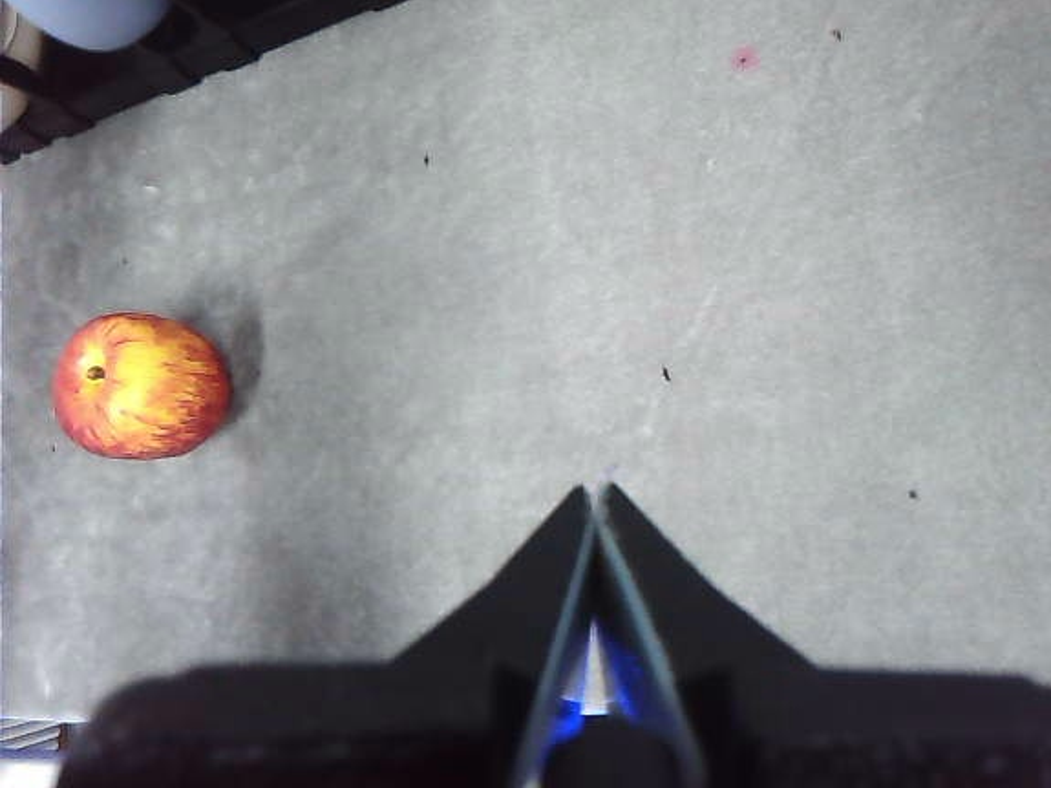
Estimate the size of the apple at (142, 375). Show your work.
Physical span ≈ 7.0 cm
Edges: (142, 313), (142, 459)
Apparent span = 459 − 313 = 146 px
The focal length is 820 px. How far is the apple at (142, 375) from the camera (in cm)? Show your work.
Distance = focal length × physical span ÷ apparent span = 820 × 7.0 ÷ 146 = 39.3 cm
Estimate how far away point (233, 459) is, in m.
0.431
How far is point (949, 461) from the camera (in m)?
0.288
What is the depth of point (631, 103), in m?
0.356
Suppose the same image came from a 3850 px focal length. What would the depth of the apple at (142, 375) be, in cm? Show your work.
Distance = focal length × physical span ÷ apparent span = 3850 × 7.0 ÷ 146 = 184.6 cm
